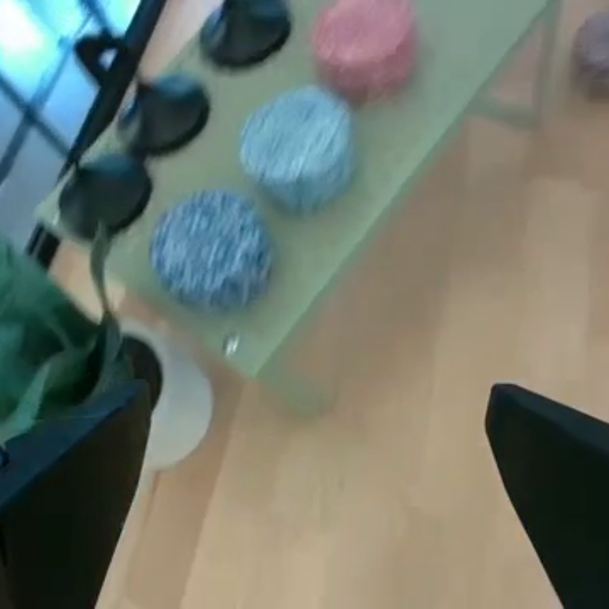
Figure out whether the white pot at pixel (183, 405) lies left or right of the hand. To reach the white pot at pixel (183, 405), the hand has to go left.
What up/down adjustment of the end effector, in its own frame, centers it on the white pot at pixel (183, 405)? For the arm to point straight at the white pot at pixel (183, 405), its up/down shift in the gripper's own frame is 0.142 m down.
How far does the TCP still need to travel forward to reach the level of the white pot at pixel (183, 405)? The fingertips would draw level with the white pot at pixel (183, 405) after a forward move of 0.247 m.
